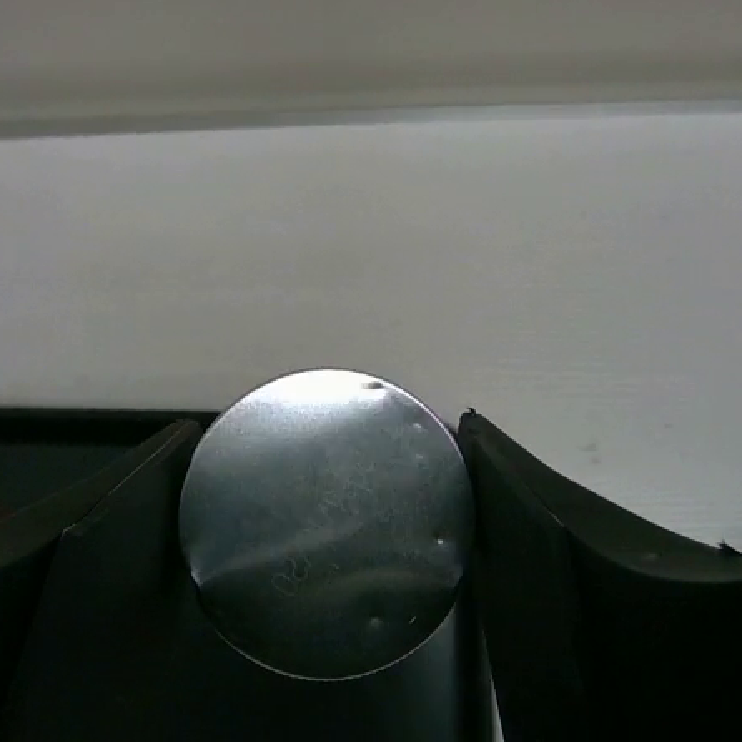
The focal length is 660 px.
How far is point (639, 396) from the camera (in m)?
0.368
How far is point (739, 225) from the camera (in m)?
0.412
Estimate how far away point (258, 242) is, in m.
0.435
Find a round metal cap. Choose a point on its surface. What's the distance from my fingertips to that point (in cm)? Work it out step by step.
Where the fingertips would meet: at (330, 433), depth ≈ 14.9 cm
Round metal cap: at (328, 504), depth ≈ 11.2 cm
Ahead = object depth - fingertip depth = 11.2 - 14.9 = -3.7 cm
Right of the fingertips ≈ 0.1 cm
Down from the fingertips ≈ 0.7 cm
Distance = √(ahead² + right² + down²) = √((-3.7)² + 0.1² + 0.7²) = 3.8 cm
